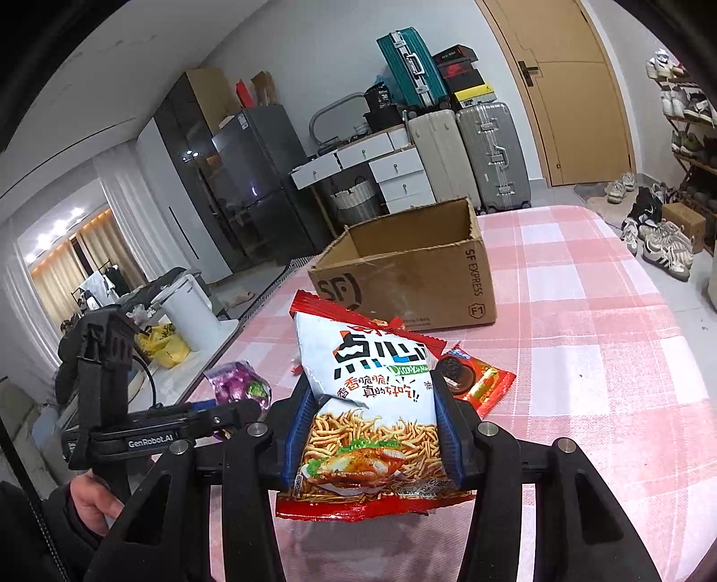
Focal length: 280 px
Question: Which is closer to where the photo was taken from, the spot at pixel (235, 268) or the spot at pixel (215, 146)?
Answer: The spot at pixel (215, 146).

Question: Give the depth of the spot at pixel (332, 111) relative to the camera. (in meters)
Answer: 2.22 m.

Question: How far back from the lens is the spot at pixel (528, 111) in meters?
Answer: 1.67 m.

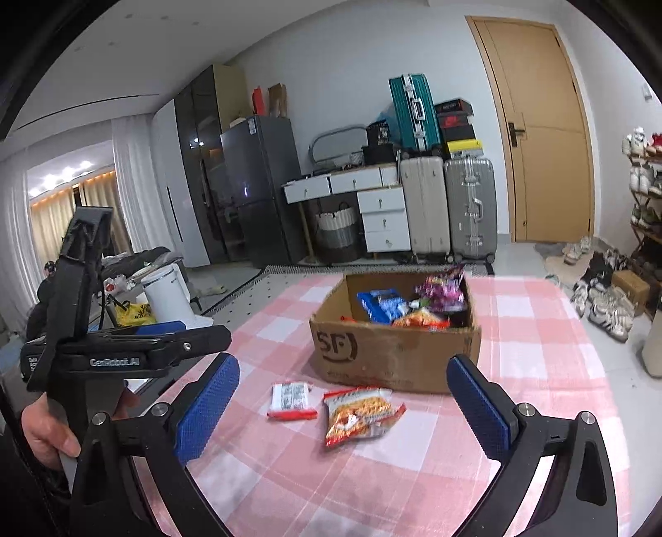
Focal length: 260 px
Question: Which is closer to where the photo was taken from, the spot at pixel (208, 270) or the spot at pixel (394, 352)?
Answer: The spot at pixel (394, 352).

Question: Give the depth of the spot at pixel (189, 99) relative to the camera. (in meters)
Answer: 2.37 m.

Question: How far back from the lens is the spot at pixel (528, 336) in meters?
Answer: 0.38 m.

